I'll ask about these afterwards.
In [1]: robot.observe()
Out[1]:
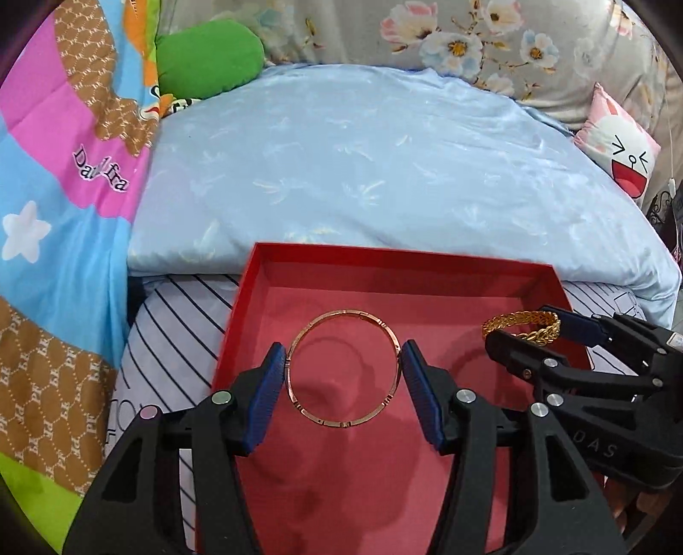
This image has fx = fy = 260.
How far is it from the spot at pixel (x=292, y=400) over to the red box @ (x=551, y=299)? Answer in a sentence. In the real scene, the spot at pixel (x=292, y=400) and the red box @ (x=551, y=299) are separated by 20.1 centimetres, point to point.
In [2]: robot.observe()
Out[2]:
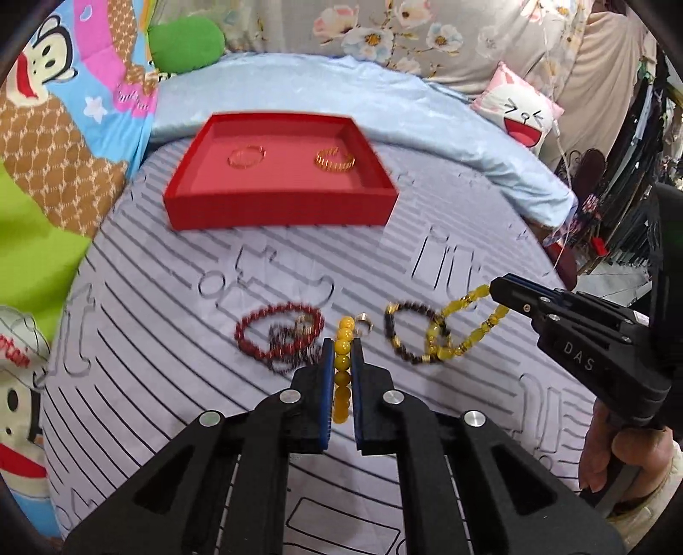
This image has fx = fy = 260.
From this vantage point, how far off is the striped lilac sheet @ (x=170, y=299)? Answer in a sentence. The striped lilac sheet @ (x=170, y=299) has a depth from the camera of 19.3 centimetres.
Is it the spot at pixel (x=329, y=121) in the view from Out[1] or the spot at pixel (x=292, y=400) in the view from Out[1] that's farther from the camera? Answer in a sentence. Comparing the spot at pixel (x=292, y=400) in the view from Out[1] and the spot at pixel (x=329, y=121) in the view from Out[1], the more distant object is the spot at pixel (x=329, y=121) in the view from Out[1].
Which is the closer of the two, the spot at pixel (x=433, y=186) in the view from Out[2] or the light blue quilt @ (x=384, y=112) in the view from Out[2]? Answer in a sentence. The nearer to the camera, of the spot at pixel (x=433, y=186) in the view from Out[2] and the light blue quilt @ (x=384, y=112) in the view from Out[2], is the spot at pixel (x=433, y=186) in the view from Out[2].
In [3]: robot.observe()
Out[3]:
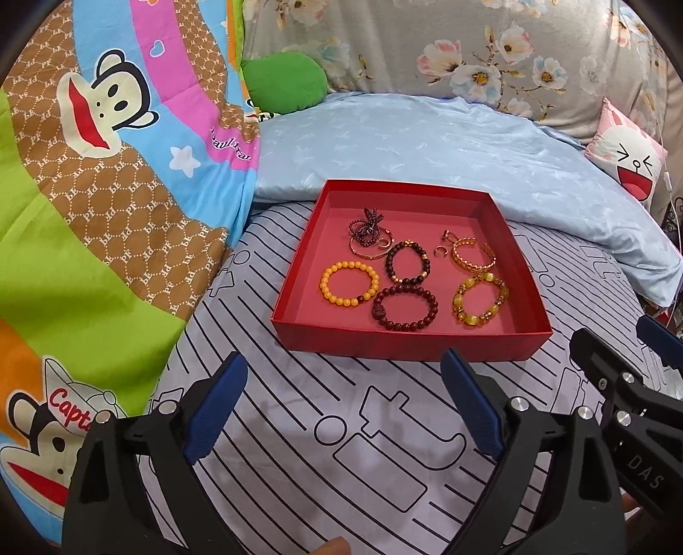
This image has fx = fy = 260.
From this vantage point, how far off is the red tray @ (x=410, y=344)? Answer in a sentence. The estimated depth of the red tray @ (x=410, y=344) from the camera is 19.4 centimetres.
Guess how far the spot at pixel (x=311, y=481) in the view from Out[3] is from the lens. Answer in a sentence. The camera sees the spot at pixel (x=311, y=481) in the view from Out[3] at a depth of 15.1 centimetres.
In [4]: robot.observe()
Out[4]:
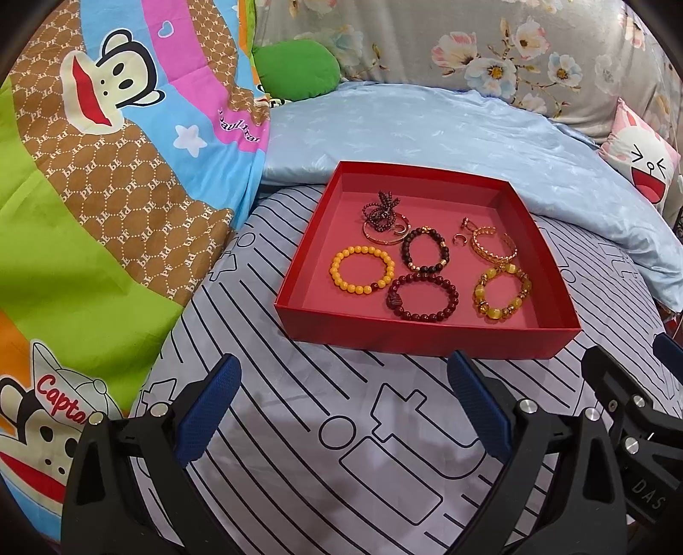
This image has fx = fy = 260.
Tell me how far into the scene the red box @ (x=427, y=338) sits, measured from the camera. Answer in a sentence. The image puts the red box @ (x=427, y=338) at a depth of 17.1 centimetres.
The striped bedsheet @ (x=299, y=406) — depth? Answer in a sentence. The striped bedsheet @ (x=299, y=406) sits 17.3 centimetres from the camera.
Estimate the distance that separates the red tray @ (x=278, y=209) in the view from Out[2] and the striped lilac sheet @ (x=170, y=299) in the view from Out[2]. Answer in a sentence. As the crow flies, the red tray @ (x=278, y=209) in the view from Out[2] to the striped lilac sheet @ (x=170, y=299) in the view from Out[2] is 13.2 centimetres.
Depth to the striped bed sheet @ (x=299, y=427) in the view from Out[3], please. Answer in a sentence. The range from the camera to the striped bed sheet @ (x=299, y=427) in the view from Out[3] is 18.3 centimetres.
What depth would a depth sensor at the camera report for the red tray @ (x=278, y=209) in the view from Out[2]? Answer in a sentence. The z-distance from the camera to the red tray @ (x=278, y=209) in the view from Out[2] is 24.4 centimetres.
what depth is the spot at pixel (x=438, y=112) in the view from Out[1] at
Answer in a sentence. Measured from the camera, the spot at pixel (x=438, y=112) in the view from Out[1] is 42.1 centimetres away.
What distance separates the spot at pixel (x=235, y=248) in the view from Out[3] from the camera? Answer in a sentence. Seen from the camera, the spot at pixel (x=235, y=248) in the view from Out[3] lies at a depth of 34.6 centimetres.
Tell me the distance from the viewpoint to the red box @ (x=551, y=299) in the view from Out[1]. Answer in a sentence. The estimated depth of the red box @ (x=551, y=299) in the view from Out[1] from the camera is 15.7 centimetres.
